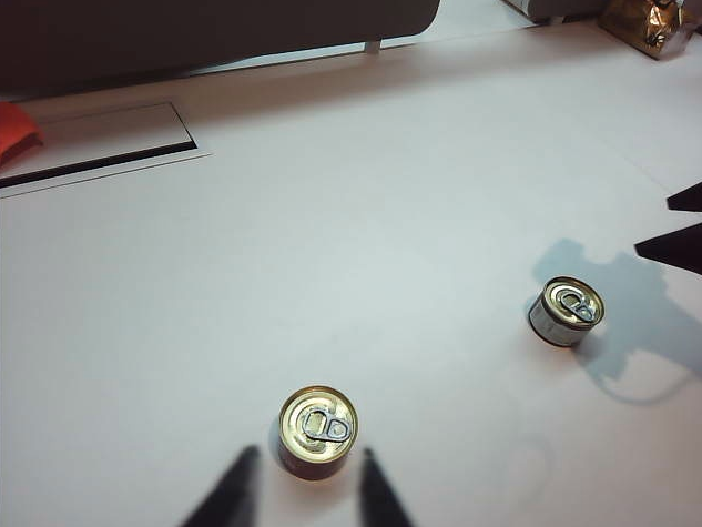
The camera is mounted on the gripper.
**Point column 505, row 231 — depth?**
It's 54.7 cm away.

**Tell me the distance from the camera to point column 183, row 402.**
Roughly 37.6 cm from the viewpoint.

**At what distance from the camera does point column 549, row 100 appear?**
The camera is 74.7 cm from point column 549, row 100.

**In this picture, how far from the camera is point column 611, row 59?**
The camera is 87.3 cm from point column 611, row 59.

**What distance is point column 423, row 443 from the camera at?**
Estimated at 38.0 cm.

**What's the z-distance of point column 370, row 351 from the camera?**
Looks like 42.5 cm.

